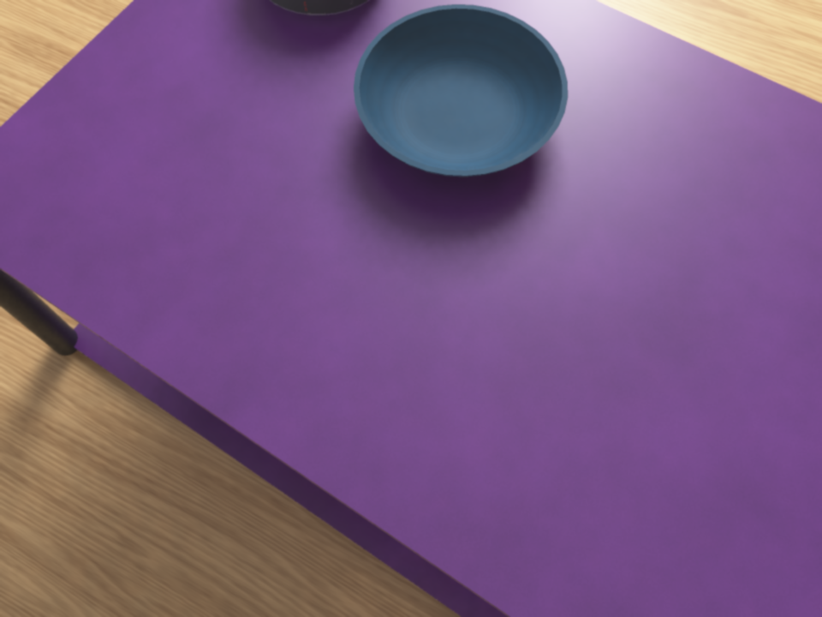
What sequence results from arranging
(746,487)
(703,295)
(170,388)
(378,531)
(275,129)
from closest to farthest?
1. (746,487)
2. (703,295)
3. (275,129)
4. (378,531)
5. (170,388)

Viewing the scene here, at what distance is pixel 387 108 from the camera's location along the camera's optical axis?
411 mm

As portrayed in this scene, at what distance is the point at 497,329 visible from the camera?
0.37 meters

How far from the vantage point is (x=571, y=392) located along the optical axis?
355mm

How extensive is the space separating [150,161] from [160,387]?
198mm

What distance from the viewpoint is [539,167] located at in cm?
40.4

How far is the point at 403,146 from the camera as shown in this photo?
40.0 cm

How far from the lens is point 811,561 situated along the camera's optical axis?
1.061 feet

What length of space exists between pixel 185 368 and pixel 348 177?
127 mm

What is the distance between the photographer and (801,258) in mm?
381

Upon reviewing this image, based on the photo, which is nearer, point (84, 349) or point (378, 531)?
point (378, 531)

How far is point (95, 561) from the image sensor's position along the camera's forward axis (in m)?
0.51

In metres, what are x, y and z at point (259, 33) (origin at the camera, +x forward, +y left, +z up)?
(0.444, 0.086, 0.157)

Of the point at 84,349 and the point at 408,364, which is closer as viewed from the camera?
the point at 408,364

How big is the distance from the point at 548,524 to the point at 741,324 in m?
0.13

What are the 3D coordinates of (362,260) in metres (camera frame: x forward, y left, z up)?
(0.384, 0.024, 0.024)

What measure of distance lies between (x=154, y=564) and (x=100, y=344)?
0.16 meters
